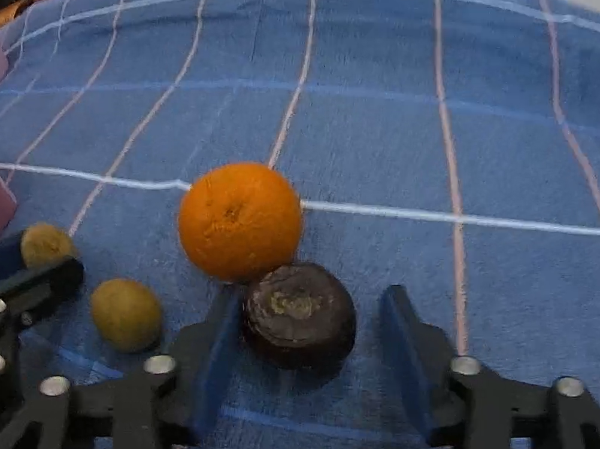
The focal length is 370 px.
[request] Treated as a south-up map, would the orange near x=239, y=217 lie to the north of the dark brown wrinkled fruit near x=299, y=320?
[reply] no
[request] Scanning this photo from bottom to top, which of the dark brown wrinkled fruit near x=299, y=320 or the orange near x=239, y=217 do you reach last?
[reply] the orange
